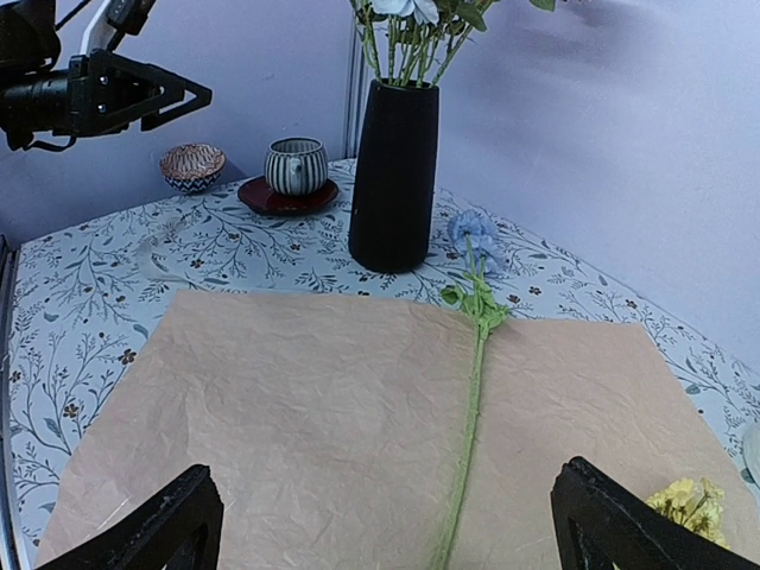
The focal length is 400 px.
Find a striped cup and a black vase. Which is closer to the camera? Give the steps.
Striped cup: at (297, 160), depth ~ 55.8 cm
Black vase: at (392, 208), depth ~ 42.6 cm
Compare the depths: 42.6 < 55.8
Closer: black vase
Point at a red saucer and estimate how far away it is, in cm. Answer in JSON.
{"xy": [254, 192], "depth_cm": 60.2}
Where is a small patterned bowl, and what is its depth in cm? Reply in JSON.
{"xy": [191, 166], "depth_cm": 62.5}
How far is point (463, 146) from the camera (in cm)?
65.6
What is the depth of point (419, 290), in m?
0.45
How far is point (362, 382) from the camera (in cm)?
33.0
